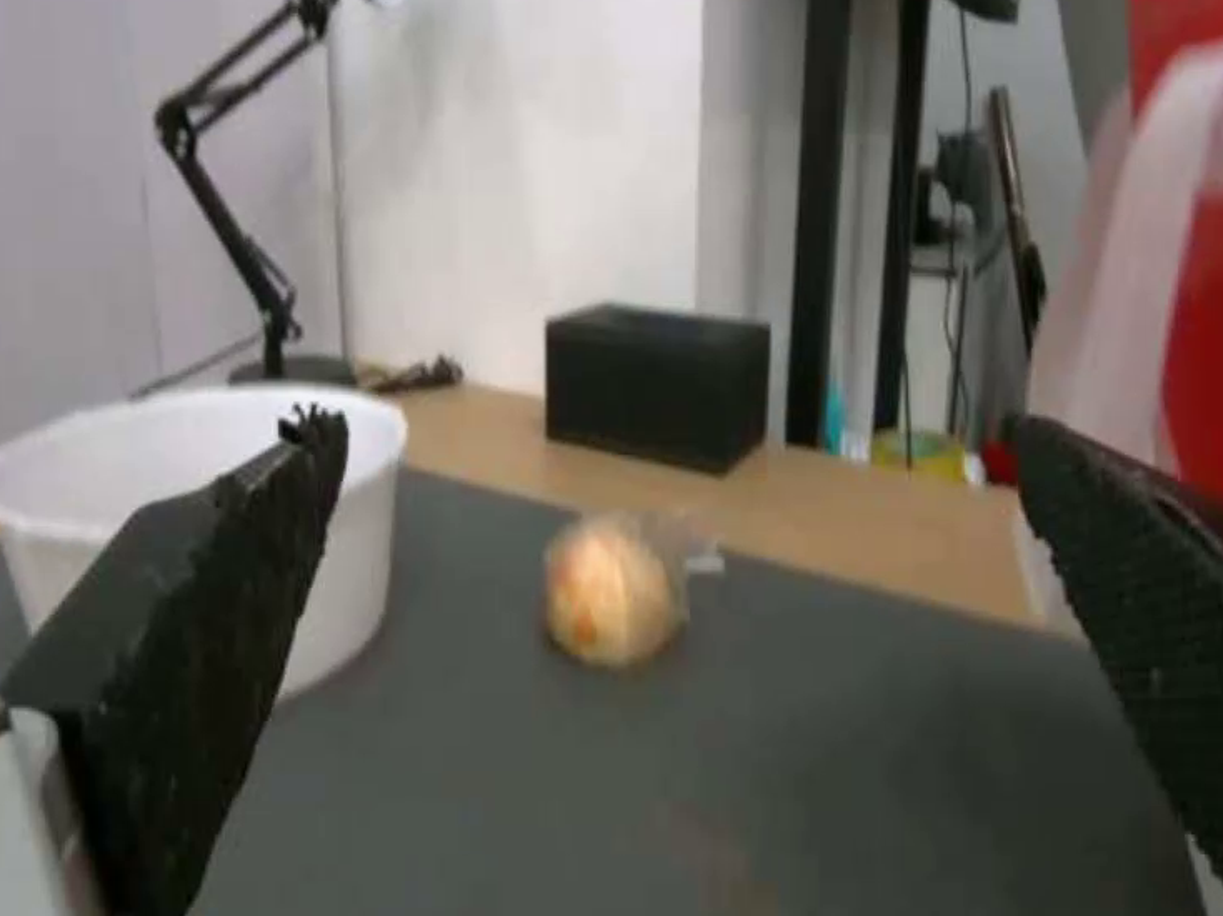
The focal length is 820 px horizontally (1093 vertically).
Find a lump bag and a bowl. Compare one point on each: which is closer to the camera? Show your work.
Lump bag: at (617, 593), depth ≈ 46.6 cm
Bowl: at (127, 455), depth ≈ 53.3 cm
Depths: 46.6 < 53.3
Answer: lump bag
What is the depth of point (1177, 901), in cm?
33.6
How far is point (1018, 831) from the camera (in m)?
0.37
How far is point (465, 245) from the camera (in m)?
1.03
